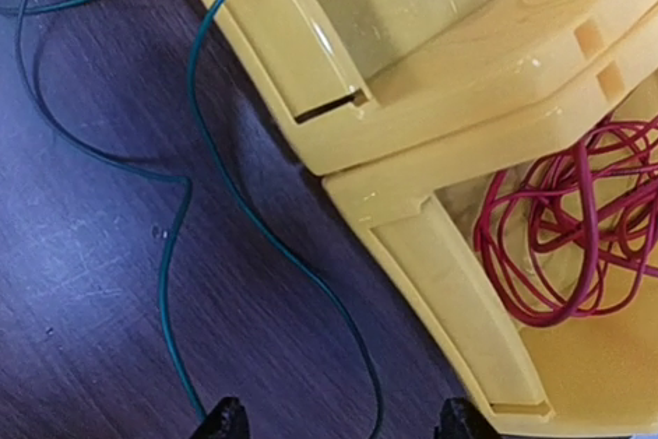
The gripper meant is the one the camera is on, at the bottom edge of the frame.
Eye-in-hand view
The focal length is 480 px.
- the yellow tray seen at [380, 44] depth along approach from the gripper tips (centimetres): 8.9
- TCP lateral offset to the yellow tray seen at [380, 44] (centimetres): 1.2 to the right
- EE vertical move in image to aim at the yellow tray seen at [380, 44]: up
